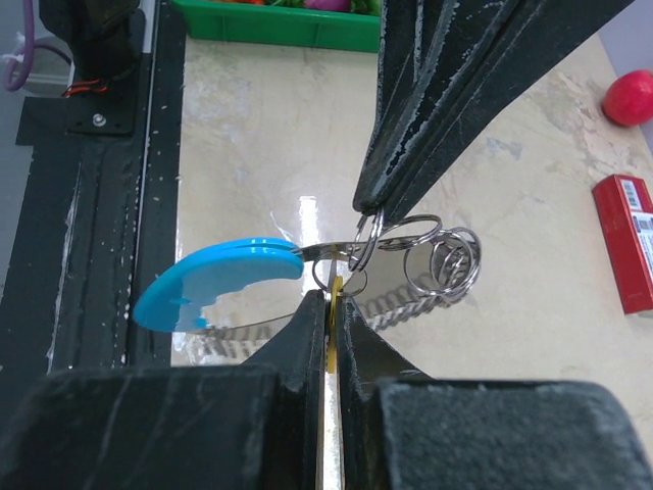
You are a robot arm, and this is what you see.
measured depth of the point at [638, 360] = 48.5 centimeters.
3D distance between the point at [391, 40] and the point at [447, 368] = 38.6 centimeters.
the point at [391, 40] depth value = 11.9 centimeters.
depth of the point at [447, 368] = 43.7 centimeters.
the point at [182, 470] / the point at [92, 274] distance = 43.6 centimeters.
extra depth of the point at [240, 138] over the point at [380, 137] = 38.3 centimeters.
